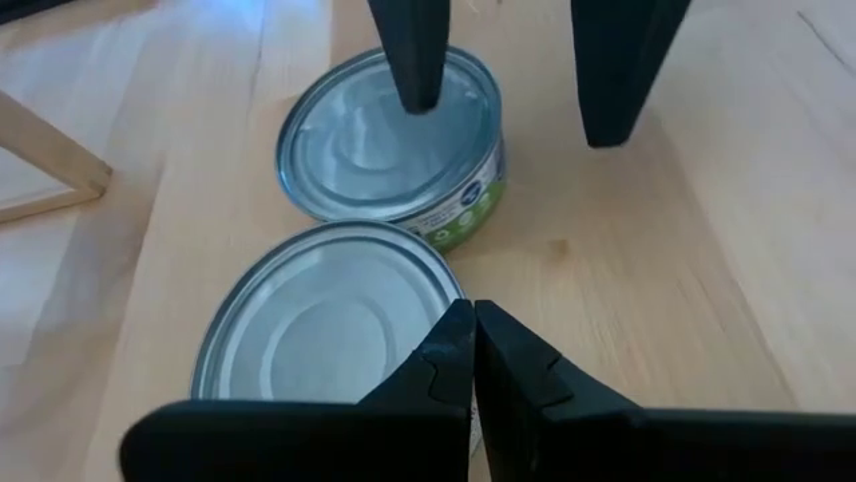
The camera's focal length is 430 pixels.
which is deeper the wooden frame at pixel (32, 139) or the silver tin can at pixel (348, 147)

wooden frame

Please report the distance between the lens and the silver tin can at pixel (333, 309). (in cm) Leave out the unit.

12.9

